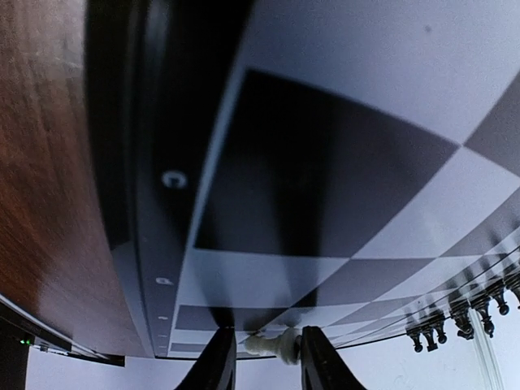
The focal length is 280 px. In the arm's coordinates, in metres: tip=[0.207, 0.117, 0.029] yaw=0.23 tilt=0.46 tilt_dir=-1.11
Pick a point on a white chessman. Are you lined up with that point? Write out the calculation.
White chessman: pixel (284, 345)
Going straight down, the gripper lands at: (266, 328)
Offset right in the picture ≈ 0.006 m
Offset up in the picture ≈ 0.000 m
Picture right, in the arm's axes = (cos(yaw), sin(yaw)) = (cos(0.23), sin(0.23)) = (0.974, 0.228)
Picture up, in the arm's axes = (-sin(yaw), cos(yaw)) = (-0.228, 0.974)
Move = offset right × picture right + offset up × picture up = 0.006 × (0.974, 0.228) + 0.000 × (-0.228, 0.974) = (0.006, 0.001) m
Goal = tip + move = (0.207, 0.117) + (0.006, 0.001) = (0.213, 0.118) m
Length of the move = √(0.006² + 0.001²) = 0.006 m
Lined up (within 0.02 m)? 0.006 < 0.02, so yes
